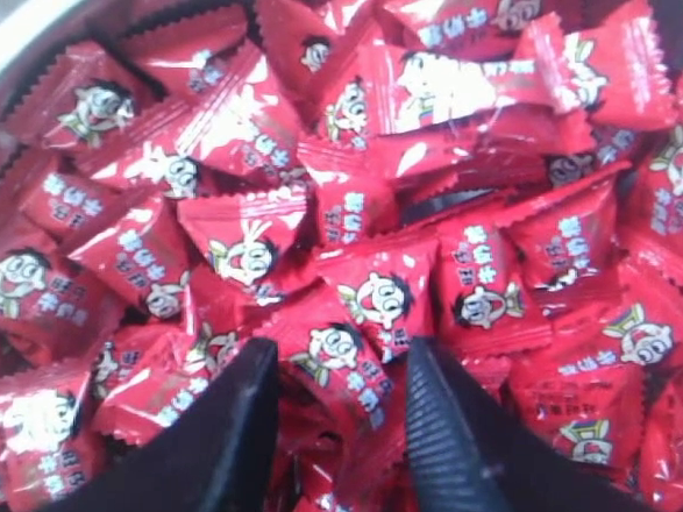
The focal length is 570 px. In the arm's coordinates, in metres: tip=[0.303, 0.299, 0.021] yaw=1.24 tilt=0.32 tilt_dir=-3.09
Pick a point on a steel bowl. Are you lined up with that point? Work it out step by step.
Steel bowl: at (83, 4)
Going straight down, the gripper lands at: (346, 368)
Gap right in the picture ≈ -0.057 m
Gap up in the picture ≈ 0.077 m
Picture right, in the arm's axes = (cos(yaw), sin(yaw)) = (cos(1.24), sin(1.24)) = (0.325, 0.946)
Picture up, in the arm's axes = (-sin(yaw), cos(yaw)) = (-0.946, 0.325)
Move = gap right * picture right + gap up * picture up = -0.057 * (0.325, 0.946) + 0.077 * (-0.946, 0.325) = (-0.091, -0.029) m
Target = tip + move = (0.303, 0.299) + (-0.091, -0.029) = (0.212, 0.270) m
Distance to move = sqrt((-0.091)^2 + (-0.029)^2) = 0.096 m
Lined up (within 0.02 m)? 0.096 >= 0.02, so no
